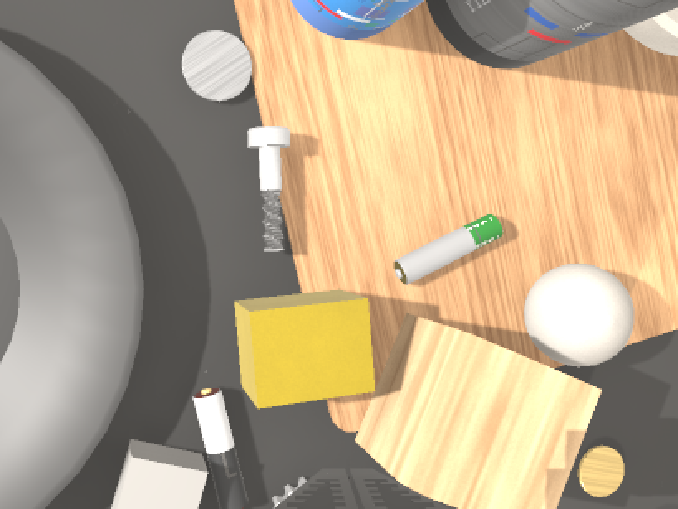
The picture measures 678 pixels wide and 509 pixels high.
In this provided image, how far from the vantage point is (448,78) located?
28.4 centimetres

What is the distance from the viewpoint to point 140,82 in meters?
0.253

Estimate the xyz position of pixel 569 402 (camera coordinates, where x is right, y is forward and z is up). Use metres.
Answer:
(0.077, 0.244, -0.049)

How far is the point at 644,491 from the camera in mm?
322

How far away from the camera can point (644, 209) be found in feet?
1.027

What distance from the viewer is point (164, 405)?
0.261 m

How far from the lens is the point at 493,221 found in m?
0.282

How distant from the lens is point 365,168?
0.276m

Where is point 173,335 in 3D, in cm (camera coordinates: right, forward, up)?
(-6.1, 26.0, -3.0)

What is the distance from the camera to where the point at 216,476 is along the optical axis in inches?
10.18

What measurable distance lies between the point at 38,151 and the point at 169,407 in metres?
0.101
